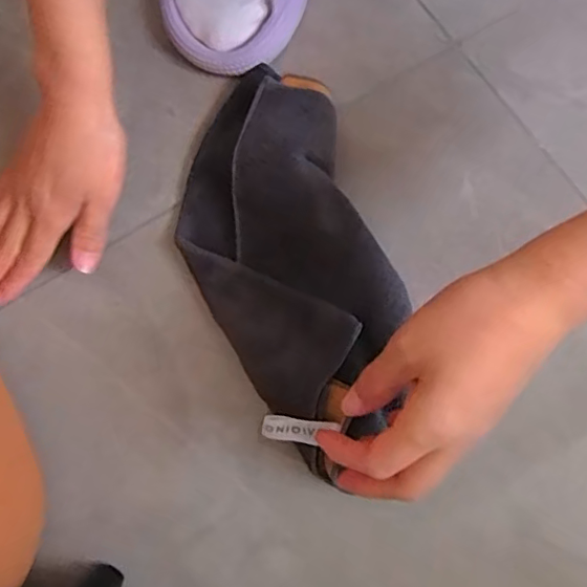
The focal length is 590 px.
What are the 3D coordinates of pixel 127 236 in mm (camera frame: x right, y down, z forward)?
(-124, -43, 433)

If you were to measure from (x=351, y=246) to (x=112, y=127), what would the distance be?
0.577ft

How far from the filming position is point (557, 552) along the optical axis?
0.362 metres

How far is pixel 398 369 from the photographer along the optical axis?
0.279 meters

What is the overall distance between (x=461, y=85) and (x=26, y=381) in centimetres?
38.6

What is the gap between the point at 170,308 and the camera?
41.9 cm

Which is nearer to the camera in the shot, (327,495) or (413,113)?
(327,495)

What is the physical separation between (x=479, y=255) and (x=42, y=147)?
30.9 cm

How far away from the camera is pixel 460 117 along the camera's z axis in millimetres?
442

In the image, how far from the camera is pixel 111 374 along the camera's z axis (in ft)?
1.333

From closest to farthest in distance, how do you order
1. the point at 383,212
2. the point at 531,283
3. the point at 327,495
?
1. the point at 531,283
2. the point at 327,495
3. the point at 383,212

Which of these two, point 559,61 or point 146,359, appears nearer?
point 146,359

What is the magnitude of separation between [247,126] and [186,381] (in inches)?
7.15

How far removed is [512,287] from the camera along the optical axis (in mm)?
253

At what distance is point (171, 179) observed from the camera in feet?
1.450

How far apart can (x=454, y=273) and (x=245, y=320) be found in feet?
0.499

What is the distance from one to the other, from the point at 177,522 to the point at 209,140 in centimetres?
26.8

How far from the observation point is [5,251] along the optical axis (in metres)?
0.409

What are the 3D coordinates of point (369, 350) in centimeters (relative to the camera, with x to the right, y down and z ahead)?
(4.9, 3.7, 37.9)

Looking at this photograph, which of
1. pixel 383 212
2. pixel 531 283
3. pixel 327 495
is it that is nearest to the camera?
pixel 531 283

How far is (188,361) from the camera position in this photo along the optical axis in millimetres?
407

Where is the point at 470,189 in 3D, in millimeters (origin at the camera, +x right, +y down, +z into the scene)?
(129, -76, 428)

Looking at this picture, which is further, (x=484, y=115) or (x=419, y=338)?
(x=484, y=115)
